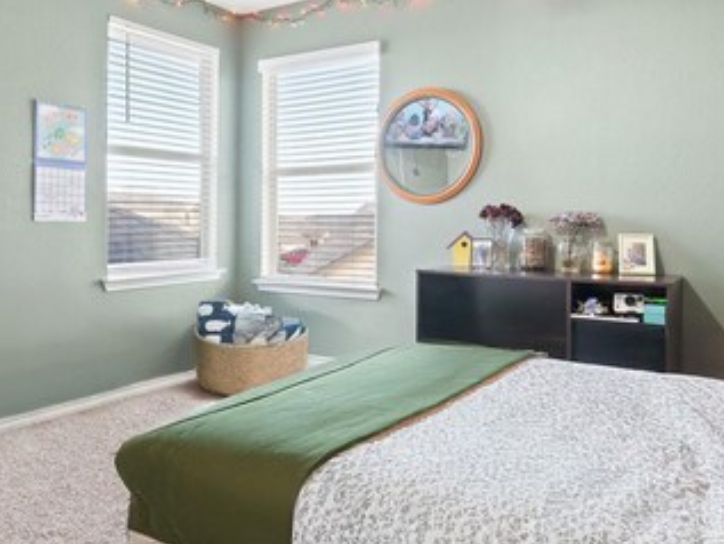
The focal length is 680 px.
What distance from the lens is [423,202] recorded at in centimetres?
407

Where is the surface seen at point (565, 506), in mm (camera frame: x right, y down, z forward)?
(387, 449, 1389)

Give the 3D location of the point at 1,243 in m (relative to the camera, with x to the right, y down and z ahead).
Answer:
(-1.79, -0.14, 3.23)

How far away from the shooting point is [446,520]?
55.4 inches

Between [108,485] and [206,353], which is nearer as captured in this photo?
[108,485]

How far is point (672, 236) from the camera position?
11.4 feet

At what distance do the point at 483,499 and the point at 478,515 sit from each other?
41 millimetres

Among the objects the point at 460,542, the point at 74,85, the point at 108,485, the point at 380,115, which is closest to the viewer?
the point at 460,542

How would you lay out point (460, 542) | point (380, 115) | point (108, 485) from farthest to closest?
1. point (380, 115)
2. point (108, 485)
3. point (460, 542)

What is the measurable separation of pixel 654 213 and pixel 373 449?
242 cm

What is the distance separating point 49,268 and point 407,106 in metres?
2.24

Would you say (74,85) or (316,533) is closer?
(316,533)

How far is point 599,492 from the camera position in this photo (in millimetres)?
1460

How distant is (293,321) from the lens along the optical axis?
4.43 m

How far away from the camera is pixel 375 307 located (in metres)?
4.31

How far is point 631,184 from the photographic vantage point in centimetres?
354

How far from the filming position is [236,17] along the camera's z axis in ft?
15.0

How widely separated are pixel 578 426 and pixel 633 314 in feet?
4.77

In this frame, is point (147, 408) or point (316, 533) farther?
point (147, 408)

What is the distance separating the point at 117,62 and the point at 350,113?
1.46m

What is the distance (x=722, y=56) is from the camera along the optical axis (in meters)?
3.30

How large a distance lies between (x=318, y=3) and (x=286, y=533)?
365 cm

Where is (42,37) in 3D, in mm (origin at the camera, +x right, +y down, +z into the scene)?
(-1658, -1211, 3316)
